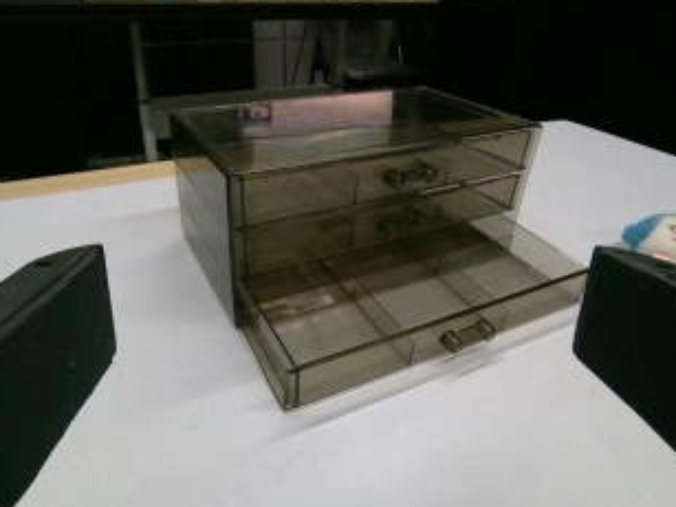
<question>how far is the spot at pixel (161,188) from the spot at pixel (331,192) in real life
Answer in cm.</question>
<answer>24.2 cm</answer>
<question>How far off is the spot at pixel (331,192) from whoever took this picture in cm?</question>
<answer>28.3 cm</answer>
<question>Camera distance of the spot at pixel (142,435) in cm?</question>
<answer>22.7 cm</answer>
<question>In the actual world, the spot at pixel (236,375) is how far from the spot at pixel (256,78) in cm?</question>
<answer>197.9 cm</answer>
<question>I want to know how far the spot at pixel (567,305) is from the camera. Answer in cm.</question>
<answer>34.0 cm</answer>
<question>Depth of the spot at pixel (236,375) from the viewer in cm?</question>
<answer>26.4 cm</answer>
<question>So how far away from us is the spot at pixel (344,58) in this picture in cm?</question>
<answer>195.6 cm</answer>
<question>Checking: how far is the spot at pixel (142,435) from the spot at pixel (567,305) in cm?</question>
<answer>28.4 cm</answer>
